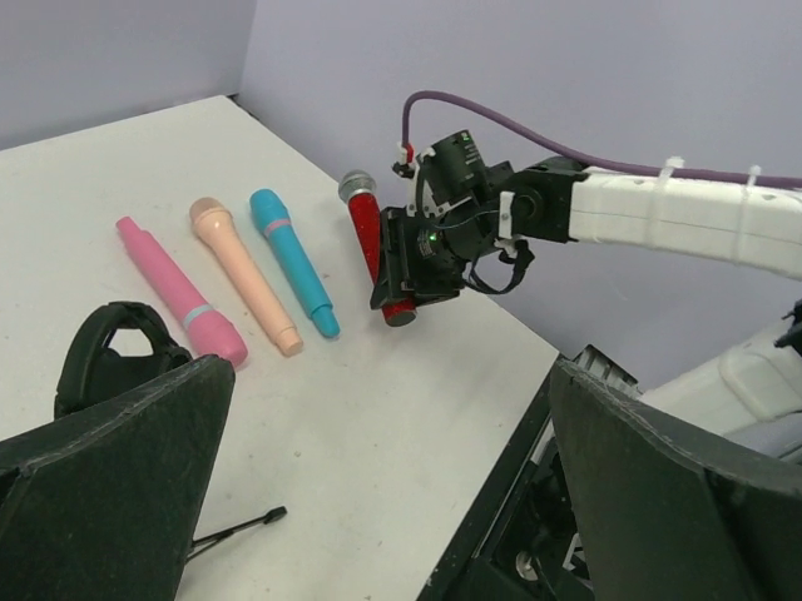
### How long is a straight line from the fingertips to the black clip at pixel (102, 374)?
about 134 millimeters

